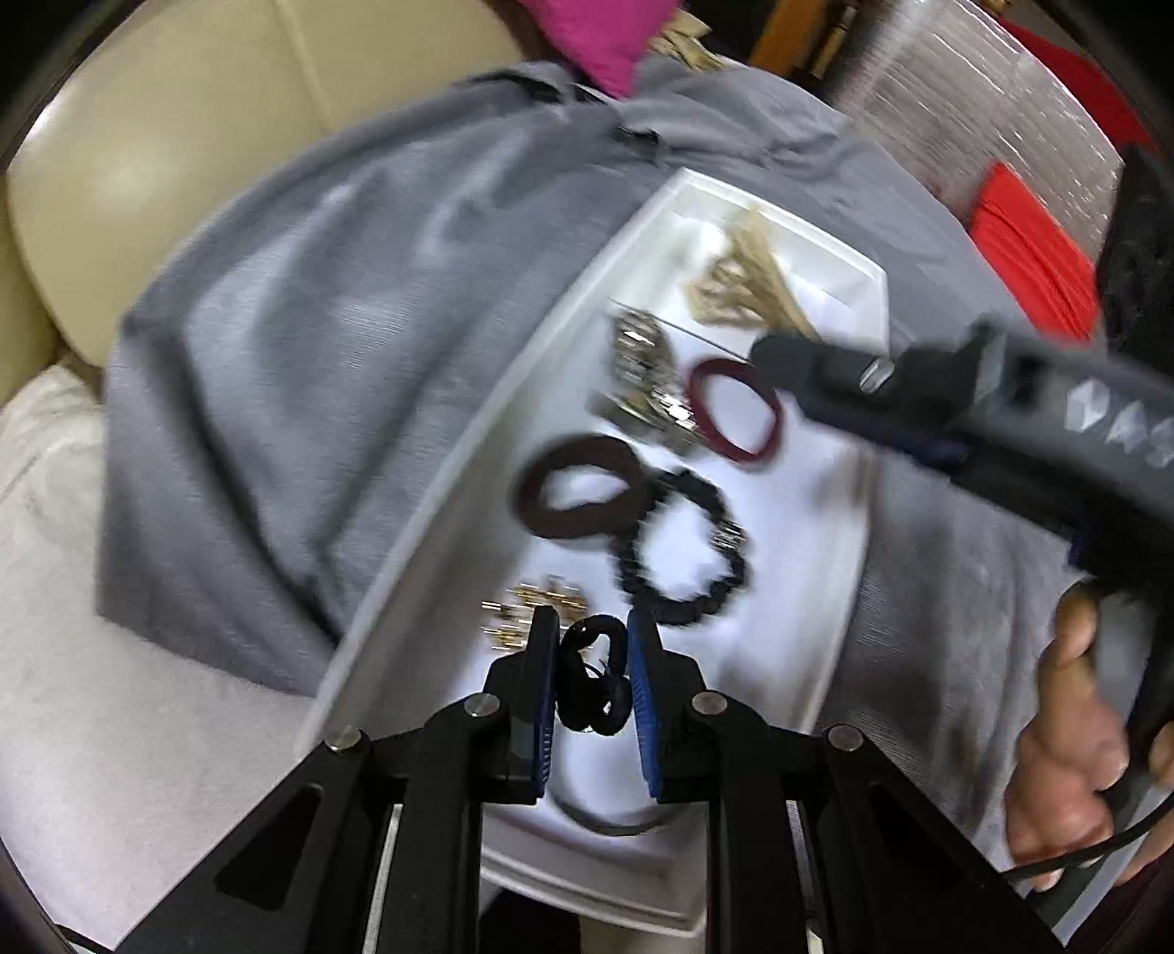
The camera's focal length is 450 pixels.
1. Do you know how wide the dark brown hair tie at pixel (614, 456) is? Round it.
5 cm
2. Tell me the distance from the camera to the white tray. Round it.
14 cm
